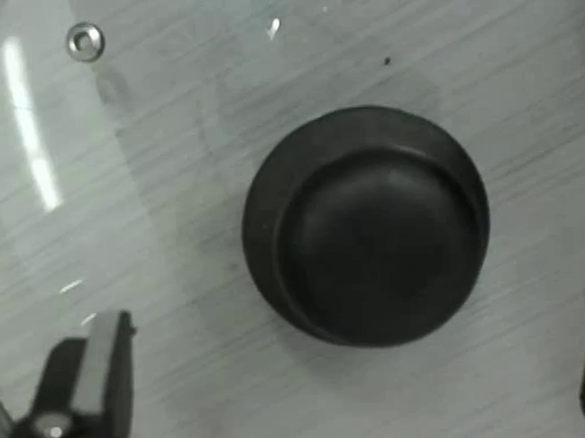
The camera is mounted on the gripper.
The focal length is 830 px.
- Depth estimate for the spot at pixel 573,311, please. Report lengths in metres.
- 0.250 m
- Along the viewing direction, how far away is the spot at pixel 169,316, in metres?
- 0.244 m
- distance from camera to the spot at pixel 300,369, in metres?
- 0.250 m
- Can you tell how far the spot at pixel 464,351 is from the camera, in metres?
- 0.251 m
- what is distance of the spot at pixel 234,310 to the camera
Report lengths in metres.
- 0.245 m
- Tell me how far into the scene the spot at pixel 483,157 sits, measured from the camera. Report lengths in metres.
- 0.239 m
